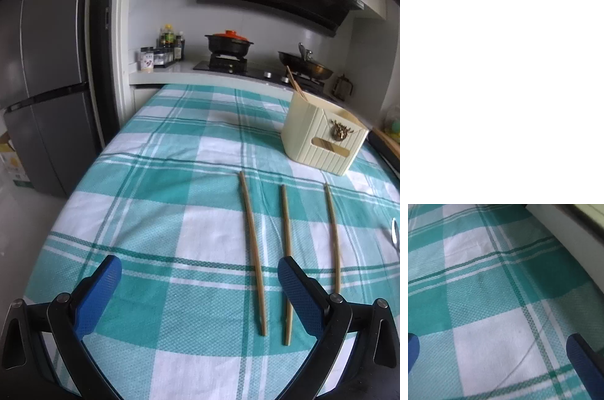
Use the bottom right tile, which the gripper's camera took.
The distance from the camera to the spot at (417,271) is 10 in.
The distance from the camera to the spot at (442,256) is 10 in.
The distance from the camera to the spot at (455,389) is 6 in.
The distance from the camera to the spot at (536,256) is 9 in.
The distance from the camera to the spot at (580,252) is 7 in.
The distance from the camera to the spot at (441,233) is 12 in.
